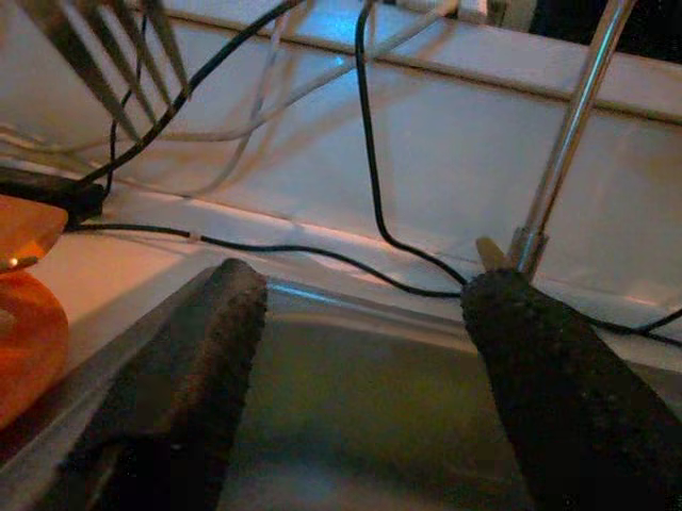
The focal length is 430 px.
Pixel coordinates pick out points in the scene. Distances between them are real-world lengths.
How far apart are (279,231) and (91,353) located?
0.22m

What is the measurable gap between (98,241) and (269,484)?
25.6 cm

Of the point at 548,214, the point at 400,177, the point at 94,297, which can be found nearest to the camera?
the point at 94,297

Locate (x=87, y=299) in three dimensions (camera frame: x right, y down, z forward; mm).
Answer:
(-167, 33, 284)

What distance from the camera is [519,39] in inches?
13.20

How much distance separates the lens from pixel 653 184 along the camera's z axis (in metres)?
0.38

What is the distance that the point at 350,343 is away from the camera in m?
0.34

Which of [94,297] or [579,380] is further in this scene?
[94,297]

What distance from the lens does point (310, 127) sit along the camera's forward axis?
1.273 feet

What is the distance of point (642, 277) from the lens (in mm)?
412

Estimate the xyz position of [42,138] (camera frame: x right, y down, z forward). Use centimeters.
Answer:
(-29.4, -11.0, 42.5)

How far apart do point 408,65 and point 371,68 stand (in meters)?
0.03

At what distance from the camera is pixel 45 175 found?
1.405 feet

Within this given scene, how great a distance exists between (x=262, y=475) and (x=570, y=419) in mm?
336

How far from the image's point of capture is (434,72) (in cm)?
36.8

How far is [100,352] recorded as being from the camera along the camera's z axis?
23.1 centimetres

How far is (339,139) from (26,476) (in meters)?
0.32

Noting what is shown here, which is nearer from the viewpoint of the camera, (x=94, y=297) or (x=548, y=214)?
(x=94, y=297)

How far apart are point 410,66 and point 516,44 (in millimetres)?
85

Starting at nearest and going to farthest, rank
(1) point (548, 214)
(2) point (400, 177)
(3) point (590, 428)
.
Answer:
(3) point (590, 428)
(1) point (548, 214)
(2) point (400, 177)

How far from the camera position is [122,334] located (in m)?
0.25

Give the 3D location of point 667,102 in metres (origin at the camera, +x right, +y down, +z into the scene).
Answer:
(0.262, -0.117, 0.337)

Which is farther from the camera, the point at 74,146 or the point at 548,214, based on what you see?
the point at 74,146
